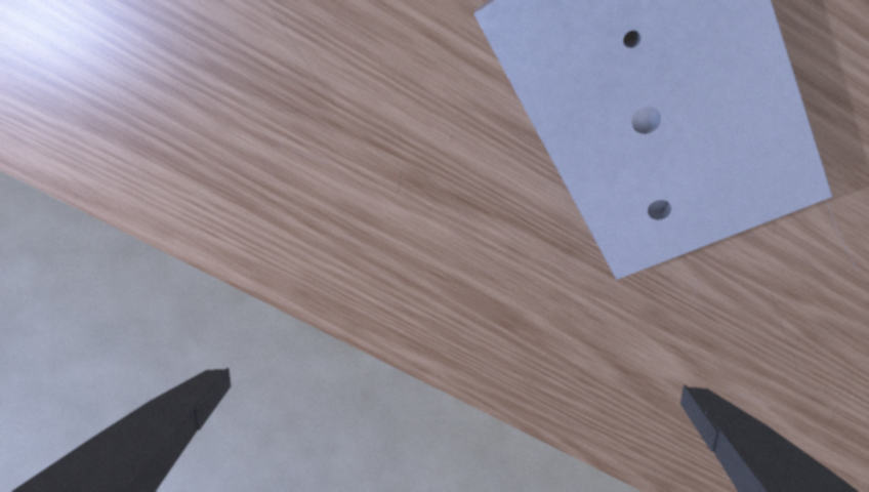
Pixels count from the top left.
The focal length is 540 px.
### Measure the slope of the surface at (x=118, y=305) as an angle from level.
90 deg

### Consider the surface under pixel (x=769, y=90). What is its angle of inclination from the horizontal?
0 deg

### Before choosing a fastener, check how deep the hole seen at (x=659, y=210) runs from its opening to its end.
0.9 cm

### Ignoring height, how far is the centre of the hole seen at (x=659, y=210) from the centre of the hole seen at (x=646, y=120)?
4.3 cm

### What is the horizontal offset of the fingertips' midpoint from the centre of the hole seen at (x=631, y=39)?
7.5 cm

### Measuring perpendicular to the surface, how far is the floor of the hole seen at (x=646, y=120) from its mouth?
0.6 cm

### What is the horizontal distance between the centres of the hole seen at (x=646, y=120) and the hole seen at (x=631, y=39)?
3.4 cm

